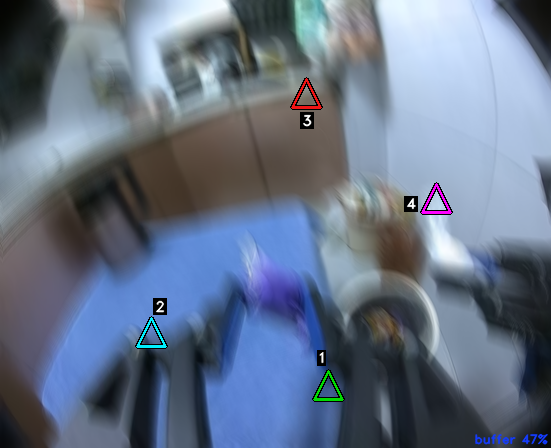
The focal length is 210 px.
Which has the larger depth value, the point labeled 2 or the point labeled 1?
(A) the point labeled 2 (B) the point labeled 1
A
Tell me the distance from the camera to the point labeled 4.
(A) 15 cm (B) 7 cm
A
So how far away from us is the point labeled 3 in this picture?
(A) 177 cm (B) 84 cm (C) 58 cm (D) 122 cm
B
